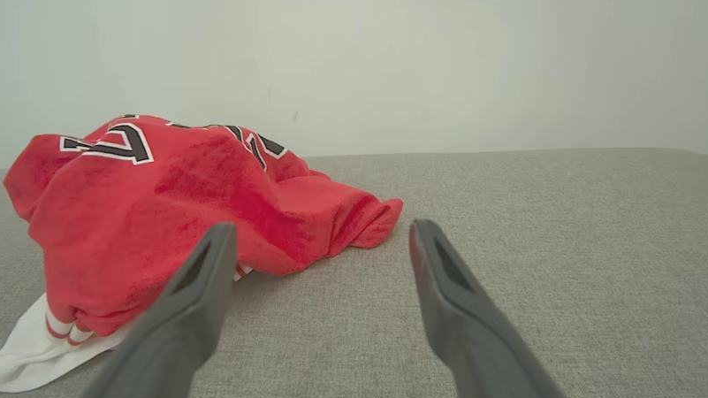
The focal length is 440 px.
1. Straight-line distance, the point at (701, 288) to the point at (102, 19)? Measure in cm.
70.5cm.
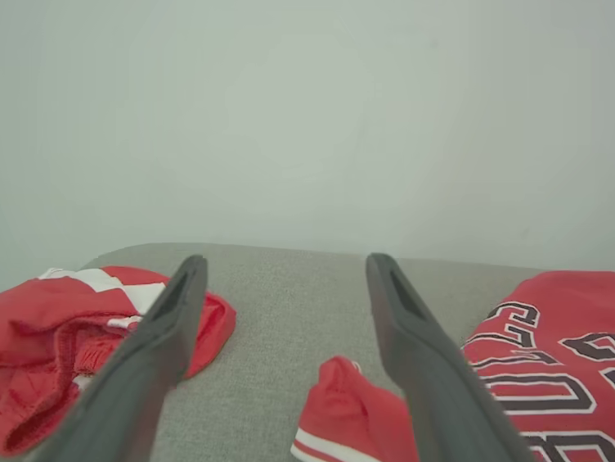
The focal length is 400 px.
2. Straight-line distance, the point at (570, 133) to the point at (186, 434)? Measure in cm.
61.8cm.
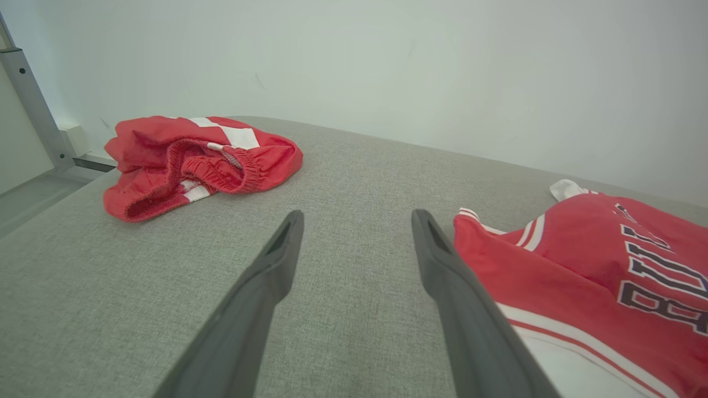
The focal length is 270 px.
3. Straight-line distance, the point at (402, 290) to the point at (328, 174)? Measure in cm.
16.5cm.
